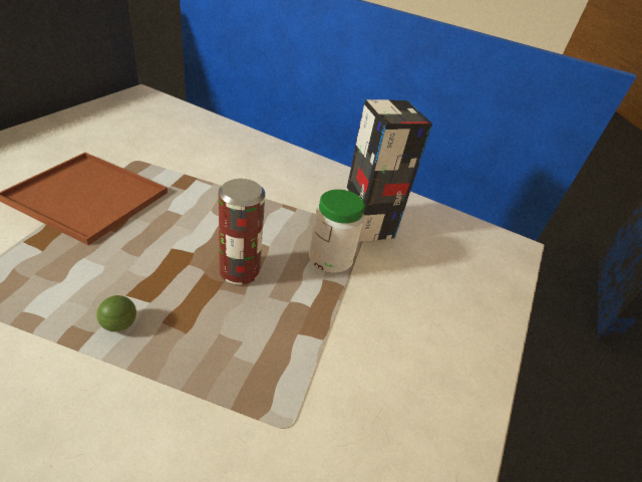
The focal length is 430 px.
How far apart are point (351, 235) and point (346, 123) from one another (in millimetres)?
479

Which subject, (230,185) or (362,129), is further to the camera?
(362,129)

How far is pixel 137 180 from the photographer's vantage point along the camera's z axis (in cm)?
69.7

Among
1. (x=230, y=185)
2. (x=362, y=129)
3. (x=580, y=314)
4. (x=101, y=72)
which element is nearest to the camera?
(x=230, y=185)

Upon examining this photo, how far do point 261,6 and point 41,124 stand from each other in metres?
0.49

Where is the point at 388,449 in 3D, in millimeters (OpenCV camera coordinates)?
(67, 205, 425)

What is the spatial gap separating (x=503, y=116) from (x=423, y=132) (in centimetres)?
32.6

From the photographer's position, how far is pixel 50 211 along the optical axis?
0.61 meters

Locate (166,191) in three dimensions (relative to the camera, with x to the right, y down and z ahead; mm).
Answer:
(-246, -79, 682)

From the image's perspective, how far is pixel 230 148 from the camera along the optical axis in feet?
2.71

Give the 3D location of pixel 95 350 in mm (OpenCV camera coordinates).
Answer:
(-240, 117, 459)

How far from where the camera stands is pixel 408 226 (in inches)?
28.11

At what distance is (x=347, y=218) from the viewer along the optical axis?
53.7 centimetres

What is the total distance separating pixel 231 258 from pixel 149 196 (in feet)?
0.76

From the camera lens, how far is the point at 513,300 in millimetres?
613

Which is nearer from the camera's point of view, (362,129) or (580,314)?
(362,129)

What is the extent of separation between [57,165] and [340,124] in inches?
22.12

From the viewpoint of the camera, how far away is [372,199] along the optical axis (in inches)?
24.07

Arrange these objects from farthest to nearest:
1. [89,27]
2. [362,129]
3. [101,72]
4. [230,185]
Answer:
[101,72]
[89,27]
[362,129]
[230,185]

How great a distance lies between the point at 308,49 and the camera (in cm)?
91.3

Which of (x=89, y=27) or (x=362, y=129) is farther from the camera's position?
(x=89, y=27)

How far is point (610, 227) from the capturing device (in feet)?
8.01

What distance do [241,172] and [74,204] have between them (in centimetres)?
26.7
